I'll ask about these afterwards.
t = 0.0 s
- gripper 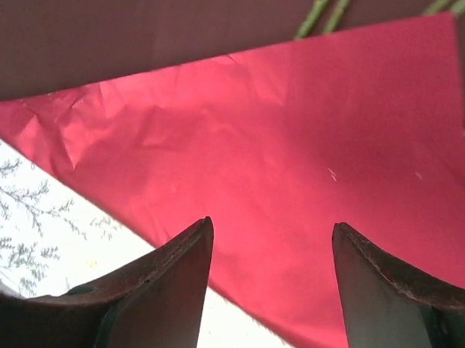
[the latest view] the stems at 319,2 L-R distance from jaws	right by 3cm
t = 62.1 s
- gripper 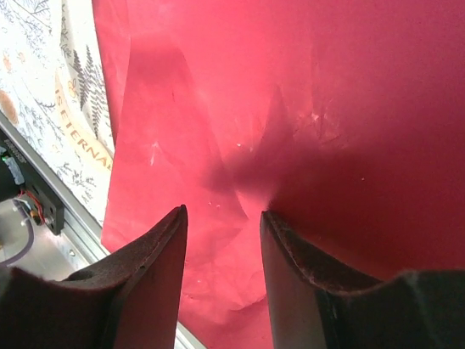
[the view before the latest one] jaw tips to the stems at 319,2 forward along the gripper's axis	16cm
